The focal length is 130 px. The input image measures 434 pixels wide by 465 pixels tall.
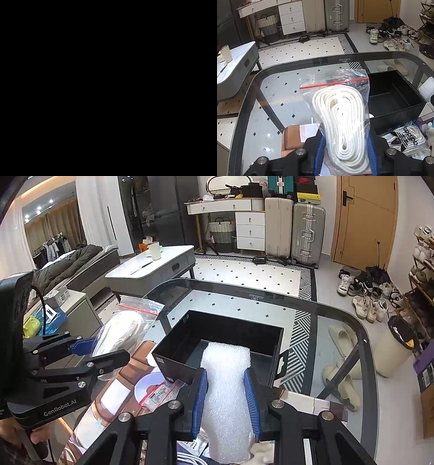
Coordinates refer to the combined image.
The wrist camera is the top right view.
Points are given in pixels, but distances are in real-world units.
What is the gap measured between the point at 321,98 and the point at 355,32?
194.1 centimetres

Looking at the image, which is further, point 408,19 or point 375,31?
point 408,19

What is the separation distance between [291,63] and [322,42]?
124.4 centimetres

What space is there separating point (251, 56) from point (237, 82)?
0.306 m

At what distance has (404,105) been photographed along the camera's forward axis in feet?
0.854

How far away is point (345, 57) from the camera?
479 millimetres

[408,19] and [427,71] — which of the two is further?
[408,19]

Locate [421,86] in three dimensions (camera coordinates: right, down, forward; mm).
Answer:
(120, -2, 134)

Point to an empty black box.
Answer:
(394, 98)

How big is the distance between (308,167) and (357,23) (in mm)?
2472

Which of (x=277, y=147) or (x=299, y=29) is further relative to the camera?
(x=299, y=29)

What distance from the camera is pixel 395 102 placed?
0.293 metres

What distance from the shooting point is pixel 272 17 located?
5.373 ft

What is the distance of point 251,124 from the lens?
32.3cm

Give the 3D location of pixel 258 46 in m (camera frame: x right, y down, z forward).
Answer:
(-1.130, -0.674, 1.896)

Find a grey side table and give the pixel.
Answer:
[225,74]

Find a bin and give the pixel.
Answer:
(430, 55)

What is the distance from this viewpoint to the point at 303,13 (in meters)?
1.618

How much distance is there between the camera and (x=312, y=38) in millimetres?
1789

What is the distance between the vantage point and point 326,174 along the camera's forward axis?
0.196 m

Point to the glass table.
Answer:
[272, 104]
